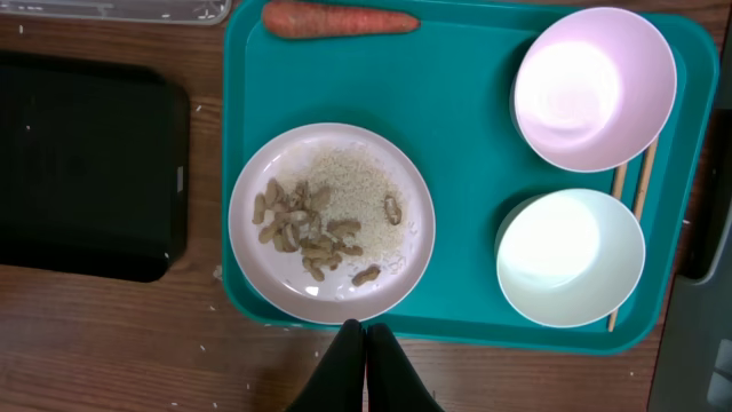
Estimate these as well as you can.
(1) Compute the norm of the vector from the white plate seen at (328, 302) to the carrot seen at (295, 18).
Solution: 10.0 inches
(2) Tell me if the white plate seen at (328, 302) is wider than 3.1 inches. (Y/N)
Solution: Y
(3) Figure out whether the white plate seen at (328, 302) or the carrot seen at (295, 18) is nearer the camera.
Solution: the carrot
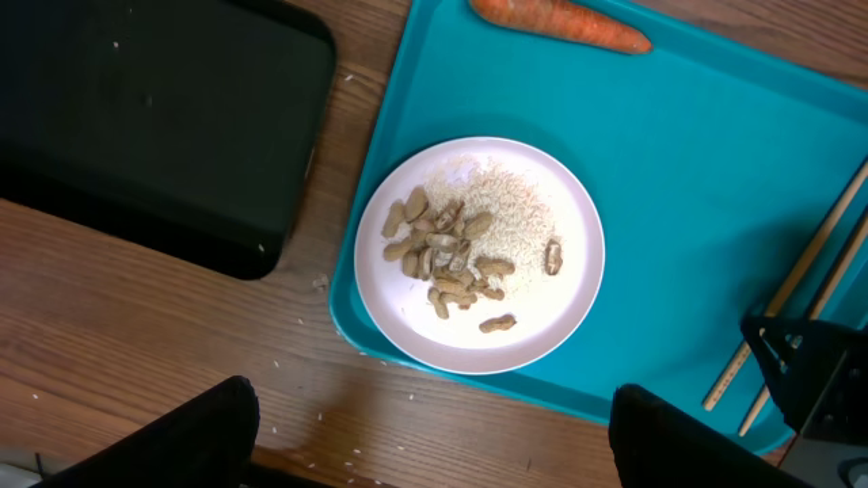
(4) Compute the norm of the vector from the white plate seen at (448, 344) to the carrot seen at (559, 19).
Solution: 9.9 inches
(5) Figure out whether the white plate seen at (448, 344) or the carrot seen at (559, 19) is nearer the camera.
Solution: the carrot
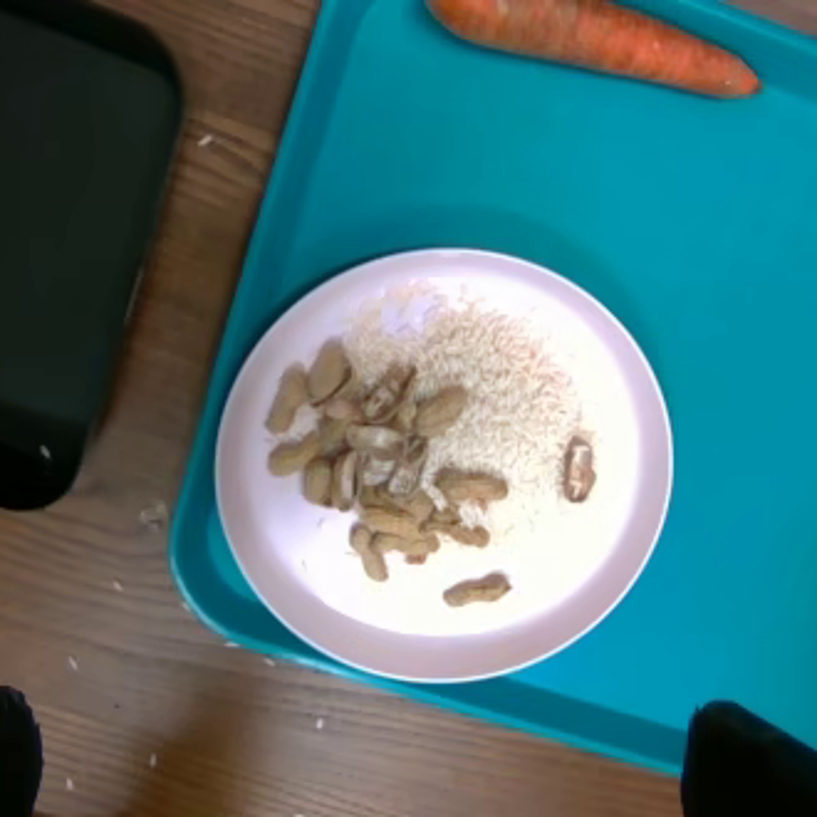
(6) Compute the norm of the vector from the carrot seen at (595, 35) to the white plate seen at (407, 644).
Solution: 10.0 inches
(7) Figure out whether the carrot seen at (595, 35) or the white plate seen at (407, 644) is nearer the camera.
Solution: the carrot
